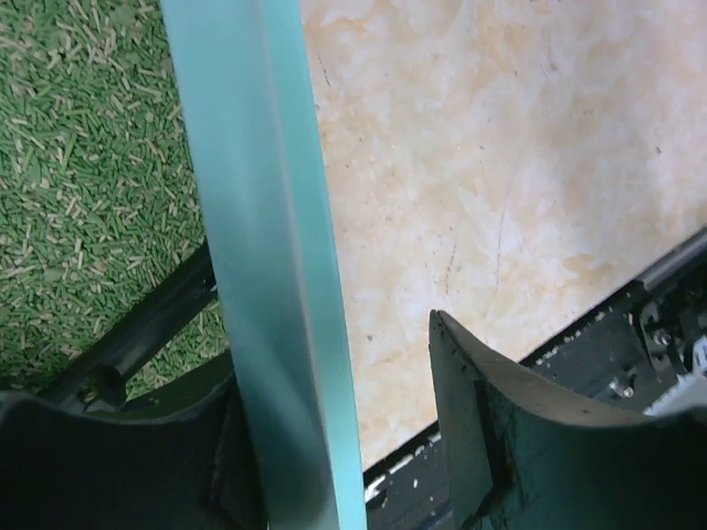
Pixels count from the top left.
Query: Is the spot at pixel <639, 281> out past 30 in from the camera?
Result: no
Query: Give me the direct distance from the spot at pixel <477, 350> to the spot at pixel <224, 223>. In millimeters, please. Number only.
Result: 66
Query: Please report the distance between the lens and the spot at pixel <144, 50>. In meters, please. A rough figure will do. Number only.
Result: 0.19
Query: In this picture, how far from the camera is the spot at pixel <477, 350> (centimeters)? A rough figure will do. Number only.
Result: 10
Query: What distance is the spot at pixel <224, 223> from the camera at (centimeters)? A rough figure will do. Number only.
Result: 7
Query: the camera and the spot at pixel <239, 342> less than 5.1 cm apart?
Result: no
